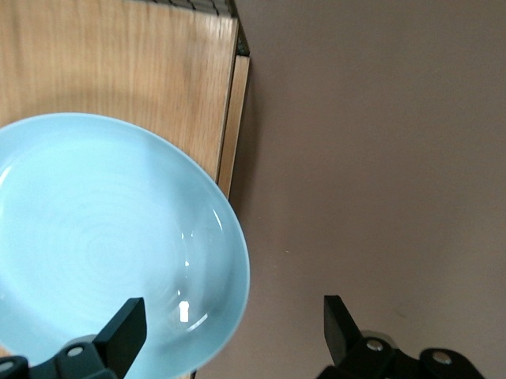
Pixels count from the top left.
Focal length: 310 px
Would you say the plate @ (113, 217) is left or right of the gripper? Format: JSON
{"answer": "left"}
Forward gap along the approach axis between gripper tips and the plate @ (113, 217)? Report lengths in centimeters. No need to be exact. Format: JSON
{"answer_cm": 3}
